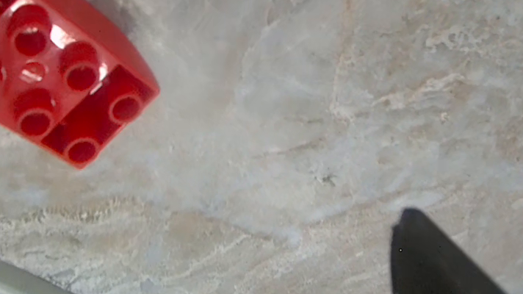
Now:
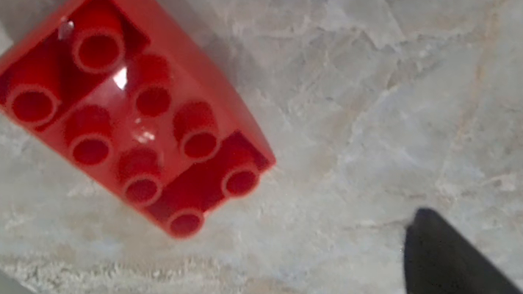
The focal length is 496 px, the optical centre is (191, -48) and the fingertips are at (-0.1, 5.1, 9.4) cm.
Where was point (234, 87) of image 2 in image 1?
[125, 34]
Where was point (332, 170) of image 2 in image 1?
[231, 104]
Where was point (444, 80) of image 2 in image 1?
[318, 12]
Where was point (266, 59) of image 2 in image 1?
[151, 7]
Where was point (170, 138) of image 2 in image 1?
[56, 76]
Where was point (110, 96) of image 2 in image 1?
out of view
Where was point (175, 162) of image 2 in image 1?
[63, 96]
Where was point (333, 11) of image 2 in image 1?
out of view
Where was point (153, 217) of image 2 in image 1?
[52, 149]
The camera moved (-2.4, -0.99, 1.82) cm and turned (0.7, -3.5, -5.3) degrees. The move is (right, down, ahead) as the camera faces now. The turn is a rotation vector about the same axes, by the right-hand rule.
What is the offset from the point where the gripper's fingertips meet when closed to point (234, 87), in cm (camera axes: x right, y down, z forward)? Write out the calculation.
Match in image 1: (125, 34)
Lens distortion: small
Corrected for the turn = (125, 34) rotated by (-0.7, 3.5, 5.3) degrees = (148, 35)
Parallax in x = 148 − 234 = -86 px
Pixels from centre = 148 − 191 = -43 px
Depth = (focal length × move right − pixels from centre × move ahead) ÷ parallax = (496 × (-2.4) − (-43) × 1.82) ÷ (-86) = (-1190.4 − (-78.26)) ÷ (-86) = -1112.14 ÷ (-86) = 12.9 cm
Right of the camera ≈ 1.1 cm
Down from the camera ≈ 3.3 cm
From the fingertips = (right, down, depth) − fingertips = (1.1, 3.3, 12.9) − (-0.1, 5.1, 9.4) = (1.2, -1.8, 3.5) cm
Between the fingers? no
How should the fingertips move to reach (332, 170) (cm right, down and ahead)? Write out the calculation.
Match in image 1: (231, 104)
Lens distortion: small
Corrected for the turn = (231, 104) rotated by (-0.7, 3.5, 5.3) degrees = (247, 116)
Parallax in x = 247 − 332 = -85 px
Pixels from centre = 247 − 191 = 56 px
Depth = (focal length × move right − pixels from centre × move ahead) ÷ parallax = (496 × (-2.4) − 56 × 1.82) ÷ (-85) = (-1190.4 − 101.92) ÷ (-85) = -1292.32 ÷ (-85) = 15.2 cm
Right of the camera ≈ 4.3 cm
Down from the camera ≈ 6.3 cm
From the fingertips = (right, down, depth) − fingertips = (4.3, 6.3, 15.2) − (-0.1, 5.1, 9.4) = (4.4, 1.2, 5.8) cm
Between the fingers? no
